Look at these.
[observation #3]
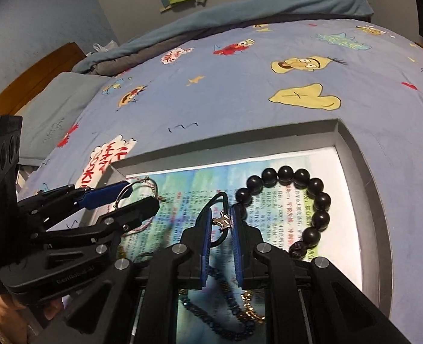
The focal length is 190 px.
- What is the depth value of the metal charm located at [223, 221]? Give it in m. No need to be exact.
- Around 0.12 meters.
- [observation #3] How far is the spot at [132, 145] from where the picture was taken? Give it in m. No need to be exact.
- Around 0.31 meters.
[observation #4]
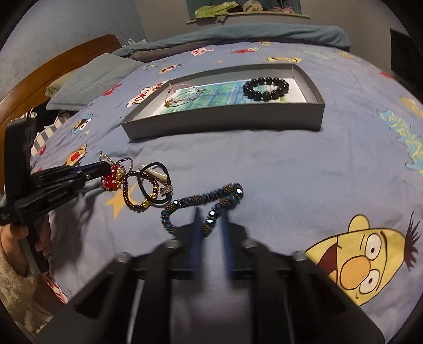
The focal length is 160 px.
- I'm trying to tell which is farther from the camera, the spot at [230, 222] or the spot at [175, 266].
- The spot at [230, 222].
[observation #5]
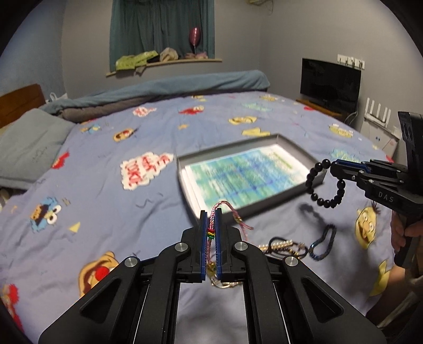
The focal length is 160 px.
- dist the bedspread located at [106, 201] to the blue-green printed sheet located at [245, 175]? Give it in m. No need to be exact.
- Around 0.31 meters.
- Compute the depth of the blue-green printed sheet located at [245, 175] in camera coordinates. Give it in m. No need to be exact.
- Around 0.36 meters.
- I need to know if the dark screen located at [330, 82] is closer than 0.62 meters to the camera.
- No.
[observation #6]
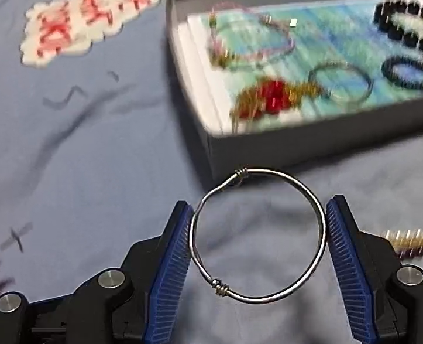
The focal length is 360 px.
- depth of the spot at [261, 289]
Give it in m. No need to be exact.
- Around 0.16 meters.
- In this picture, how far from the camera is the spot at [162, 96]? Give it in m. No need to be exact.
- Around 0.24 meters.
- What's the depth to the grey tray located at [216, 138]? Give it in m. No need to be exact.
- Around 0.17 meters.
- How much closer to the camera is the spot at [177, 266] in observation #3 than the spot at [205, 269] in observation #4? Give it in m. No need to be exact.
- 0.03 meters.
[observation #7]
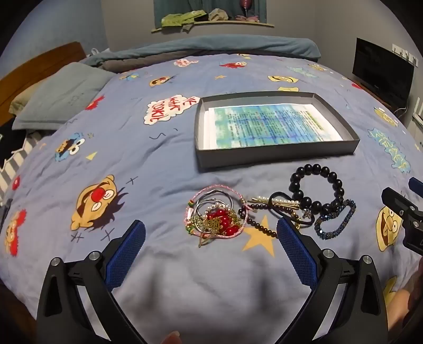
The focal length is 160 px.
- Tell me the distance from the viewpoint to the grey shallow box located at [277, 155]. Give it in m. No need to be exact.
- Around 0.22 meters.
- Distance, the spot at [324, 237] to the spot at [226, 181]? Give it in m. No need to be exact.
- Around 0.15 meters.
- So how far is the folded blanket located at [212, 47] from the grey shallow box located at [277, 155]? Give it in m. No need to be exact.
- Around 1.05 meters.
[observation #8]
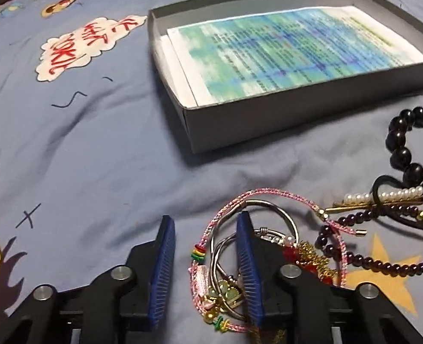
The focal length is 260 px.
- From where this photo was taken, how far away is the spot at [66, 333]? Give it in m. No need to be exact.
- Around 0.06 meters.
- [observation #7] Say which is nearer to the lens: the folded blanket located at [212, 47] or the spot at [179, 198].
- The spot at [179, 198].
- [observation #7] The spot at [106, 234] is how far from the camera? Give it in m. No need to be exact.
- Around 0.17 meters.
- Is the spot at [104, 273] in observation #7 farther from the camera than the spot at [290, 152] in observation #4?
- No.
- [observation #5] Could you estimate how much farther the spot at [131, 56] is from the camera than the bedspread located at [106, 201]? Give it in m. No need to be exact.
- Around 1.30 meters.
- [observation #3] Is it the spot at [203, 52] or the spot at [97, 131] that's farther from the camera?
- The spot at [203, 52].
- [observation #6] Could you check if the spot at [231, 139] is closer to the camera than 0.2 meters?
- Yes.
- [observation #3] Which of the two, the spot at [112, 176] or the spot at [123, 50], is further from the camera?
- The spot at [123, 50].
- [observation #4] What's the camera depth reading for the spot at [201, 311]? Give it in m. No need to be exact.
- Around 0.08 meters.
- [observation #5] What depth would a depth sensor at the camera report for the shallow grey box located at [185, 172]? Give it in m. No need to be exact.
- Around 0.37 meters.
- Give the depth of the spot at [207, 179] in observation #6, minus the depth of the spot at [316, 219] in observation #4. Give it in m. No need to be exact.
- 0.10 meters.
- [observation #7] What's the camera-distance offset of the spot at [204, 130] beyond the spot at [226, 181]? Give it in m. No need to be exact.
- Around 0.08 meters.
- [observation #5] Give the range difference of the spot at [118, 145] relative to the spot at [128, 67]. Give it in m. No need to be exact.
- Around -1.01 meters.
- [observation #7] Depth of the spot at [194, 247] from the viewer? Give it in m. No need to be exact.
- Around 0.17 meters.
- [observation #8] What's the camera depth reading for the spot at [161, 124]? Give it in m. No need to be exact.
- Around 0.18 meters.
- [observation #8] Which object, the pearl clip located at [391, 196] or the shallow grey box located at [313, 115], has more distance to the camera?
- The shallow grey box.
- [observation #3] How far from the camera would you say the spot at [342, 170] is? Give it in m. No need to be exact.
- Around 0.13 meters.
